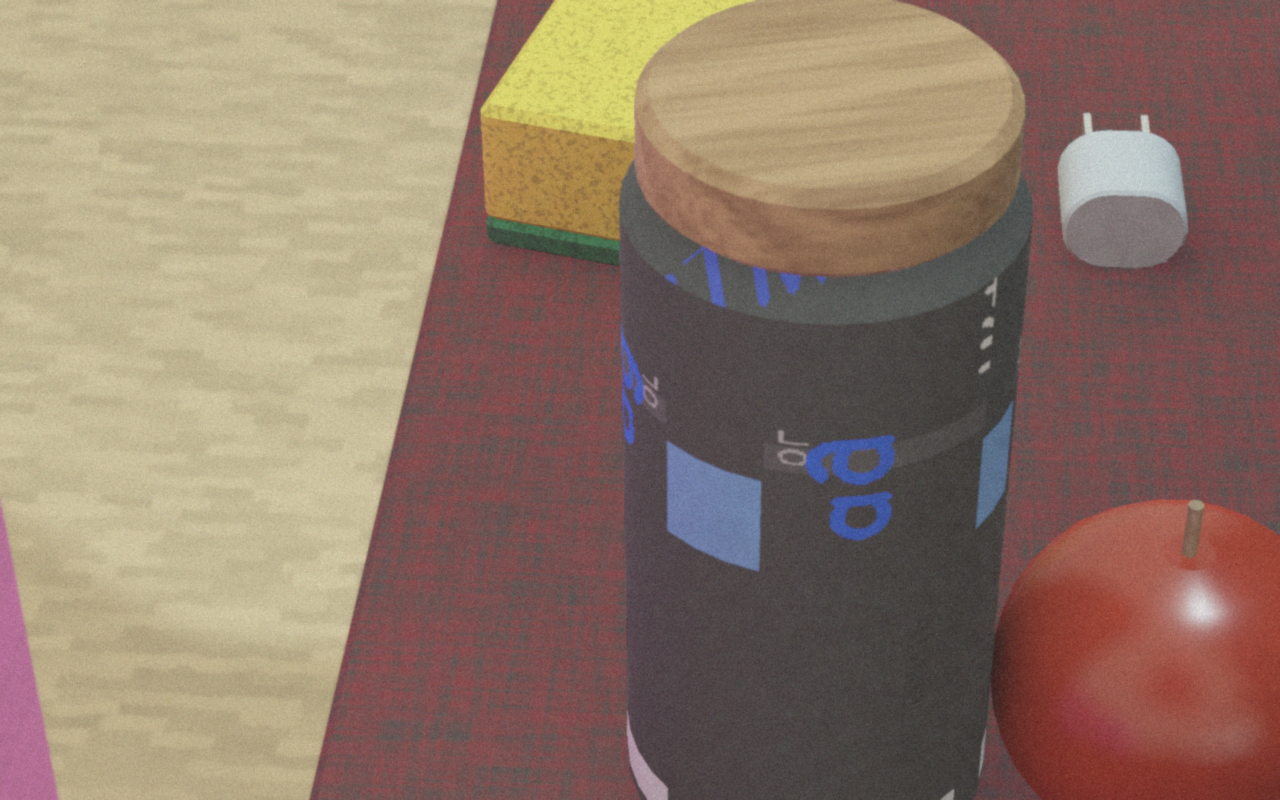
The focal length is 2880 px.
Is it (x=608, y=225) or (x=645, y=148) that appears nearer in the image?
(x=645, y=148)

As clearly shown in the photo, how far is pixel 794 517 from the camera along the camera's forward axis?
42.9 cm

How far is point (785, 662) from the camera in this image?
448 mm

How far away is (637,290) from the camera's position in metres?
0.425

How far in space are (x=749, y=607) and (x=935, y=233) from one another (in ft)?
0.236

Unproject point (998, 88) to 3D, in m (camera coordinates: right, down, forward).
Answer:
(0.052, -0.045, 0.417)

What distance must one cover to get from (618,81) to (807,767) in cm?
20.4

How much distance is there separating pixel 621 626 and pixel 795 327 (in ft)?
0.465

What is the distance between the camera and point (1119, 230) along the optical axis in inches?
24.26

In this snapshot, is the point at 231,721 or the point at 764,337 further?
the point at 231,721

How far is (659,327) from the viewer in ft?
1.386

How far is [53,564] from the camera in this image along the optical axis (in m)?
1.852

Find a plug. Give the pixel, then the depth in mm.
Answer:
(1122, 198), 611 mm

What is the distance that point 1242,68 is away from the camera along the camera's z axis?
68.6 cm

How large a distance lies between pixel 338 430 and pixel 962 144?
157.1cm

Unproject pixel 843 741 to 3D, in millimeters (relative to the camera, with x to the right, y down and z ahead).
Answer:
(32, 54, 458)

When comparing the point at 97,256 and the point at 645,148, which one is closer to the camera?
the point at 645,148

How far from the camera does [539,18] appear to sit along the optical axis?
0.707 meters
